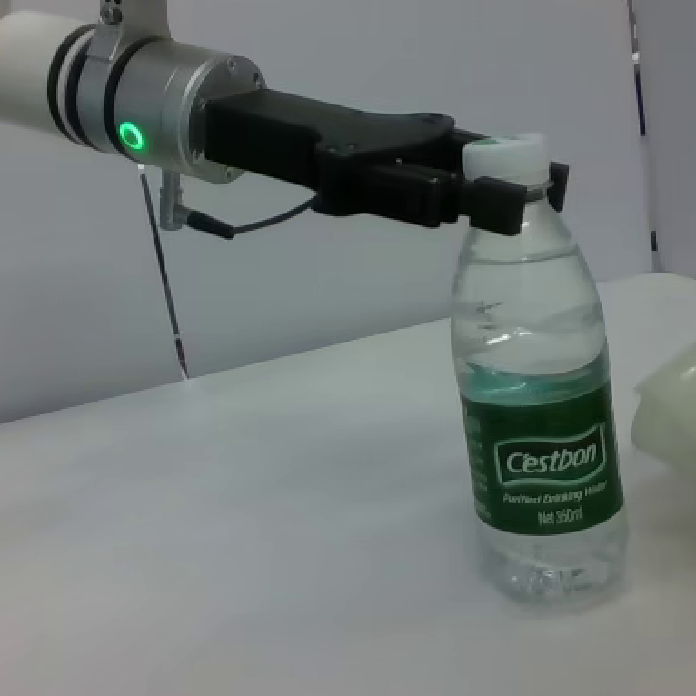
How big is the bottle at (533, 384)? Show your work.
Real size ~ 18.4 cm
Edges: (506, 138), (558, 605)
Size in pixels = sqrt((558 - 506)**2 + (605 - 138)**2) = 470 px
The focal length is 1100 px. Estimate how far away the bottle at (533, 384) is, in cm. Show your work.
Distance from the camera = focal length * real size / size in pixels = 1100 * 18.4 / 470 = 43.1 cm
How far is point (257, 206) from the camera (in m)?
0.873
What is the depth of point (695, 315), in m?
0.802
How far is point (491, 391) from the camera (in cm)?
41.7
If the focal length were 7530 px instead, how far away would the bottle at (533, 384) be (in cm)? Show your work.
Distance from the camera = focal length * real size / size in pixels = 7530 * 18.4 / 470 = 294.8 cm
